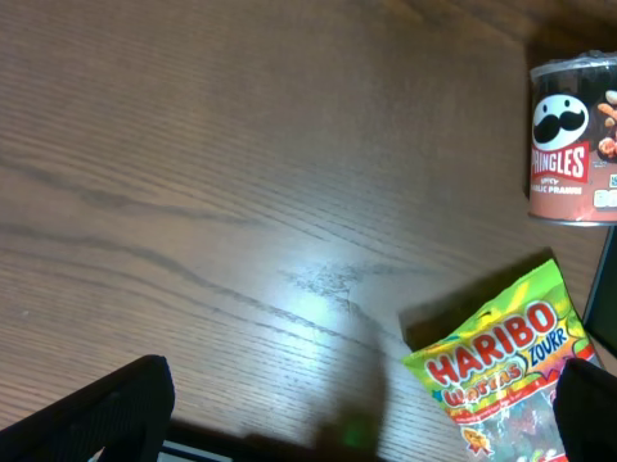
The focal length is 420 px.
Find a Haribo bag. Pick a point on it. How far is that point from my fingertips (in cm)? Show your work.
Where the fingertips would meet: pixel (355, 379), depth ≈ 9.5 cm
Haribo bag: pixel (510, 372), depth ≈ 32.4 cm
Forward = object depth - fingertip depth = 32.4 - 9.5 = 22.9 cm
Right of the fingertips ≈ 11.9 cm
Down from the fingertips ≈ 7.6 cm
Straight-line distance = √(forward² + right² + down²) = √(22.9² + 11.9² + 7.6²) = 26.9 cm
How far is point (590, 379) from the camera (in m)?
0.08
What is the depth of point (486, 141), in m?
0.32
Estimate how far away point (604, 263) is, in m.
0.33
